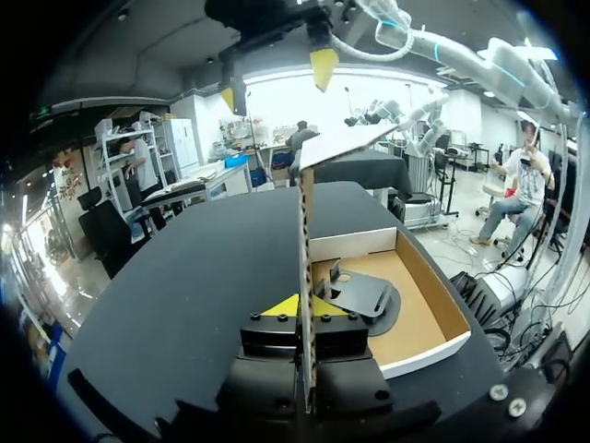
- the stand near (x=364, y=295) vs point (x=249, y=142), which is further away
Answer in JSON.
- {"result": "point (x=249, y=142)"}
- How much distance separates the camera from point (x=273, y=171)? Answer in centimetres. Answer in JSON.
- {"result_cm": 407.1}
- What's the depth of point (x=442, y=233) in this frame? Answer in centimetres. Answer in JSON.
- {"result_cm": 156.4}
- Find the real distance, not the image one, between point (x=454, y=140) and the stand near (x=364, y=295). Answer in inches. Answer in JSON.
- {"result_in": 240.7}
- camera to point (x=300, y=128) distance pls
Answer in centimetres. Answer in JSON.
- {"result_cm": 364.9}
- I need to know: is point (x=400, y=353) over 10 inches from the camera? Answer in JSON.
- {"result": false}
